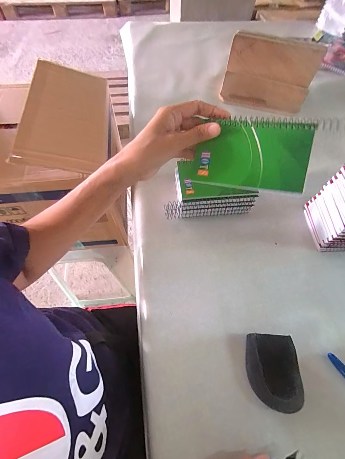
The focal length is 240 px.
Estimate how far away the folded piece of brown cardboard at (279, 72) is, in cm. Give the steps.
Endpoints: (226, 64), (312, 80)
Actual size ~ 20.0 cm
Size in the image = sqrt((312 - 226)**2 + (80 - 64)**2) = 87 px
Distance from the camera = focal length * actual size / size in the image = 240 * 20.0 / 87 = 55.2 cm
